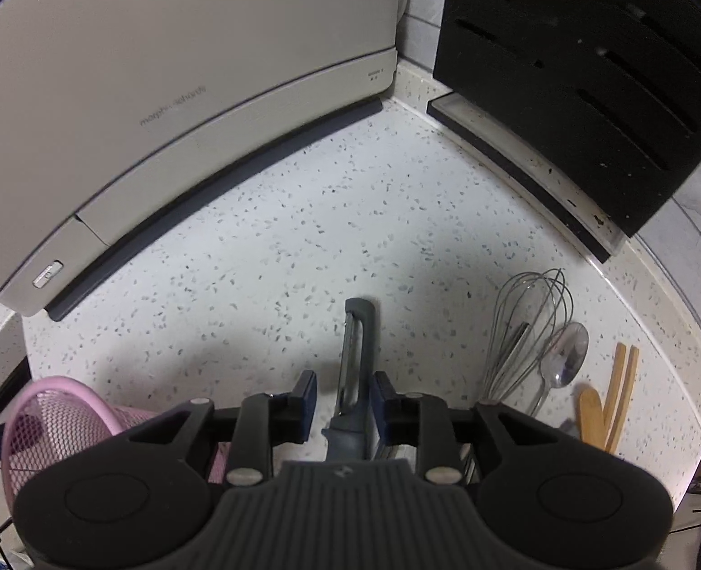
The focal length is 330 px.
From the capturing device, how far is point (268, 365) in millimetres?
184

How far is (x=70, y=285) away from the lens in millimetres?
195

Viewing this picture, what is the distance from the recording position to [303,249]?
217mm

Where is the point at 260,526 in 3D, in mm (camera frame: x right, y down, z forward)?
(-14, 37, 42)

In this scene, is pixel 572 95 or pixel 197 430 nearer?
pixel 197 430

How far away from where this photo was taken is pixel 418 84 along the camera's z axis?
252 mm

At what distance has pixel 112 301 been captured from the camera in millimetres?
202

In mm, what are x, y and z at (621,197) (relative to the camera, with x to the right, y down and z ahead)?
(142, -48, 131)

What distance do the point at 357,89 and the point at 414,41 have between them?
70 mm

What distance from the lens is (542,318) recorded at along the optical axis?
0.194 m

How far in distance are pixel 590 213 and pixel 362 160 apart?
17.1 cm

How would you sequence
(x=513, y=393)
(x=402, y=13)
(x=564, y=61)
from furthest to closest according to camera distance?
(x=402, y=13)
(x=513, y=393)
(x=564, y=61)

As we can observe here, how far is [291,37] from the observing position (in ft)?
0.572

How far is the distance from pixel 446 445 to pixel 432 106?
0.709 ft

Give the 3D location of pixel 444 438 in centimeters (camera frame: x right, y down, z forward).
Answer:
(2.2, 3.5, 6.9)

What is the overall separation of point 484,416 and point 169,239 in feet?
0.759

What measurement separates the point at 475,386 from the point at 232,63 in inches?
9.40

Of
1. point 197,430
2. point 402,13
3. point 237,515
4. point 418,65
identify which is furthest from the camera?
point 418,65

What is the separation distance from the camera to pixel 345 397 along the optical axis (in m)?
0.167

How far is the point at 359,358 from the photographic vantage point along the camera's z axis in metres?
0.180

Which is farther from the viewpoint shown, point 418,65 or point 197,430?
point 418,65

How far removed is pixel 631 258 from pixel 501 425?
19.8 centimetres
